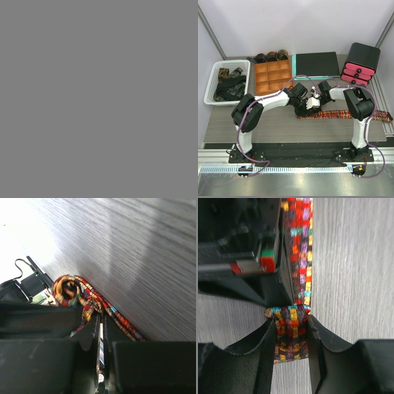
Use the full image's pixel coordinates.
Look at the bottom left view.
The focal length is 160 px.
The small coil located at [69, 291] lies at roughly 15.1 centimeters from the camera.
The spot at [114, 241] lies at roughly 7.3 centimeters from the camera.
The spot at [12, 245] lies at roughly 71.3 centimeters from the camera.
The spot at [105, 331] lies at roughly 9.6 centimeters from the camera.
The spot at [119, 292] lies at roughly 10.3 centimeters from the camera.
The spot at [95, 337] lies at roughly 8.5 centimeters from the camera.
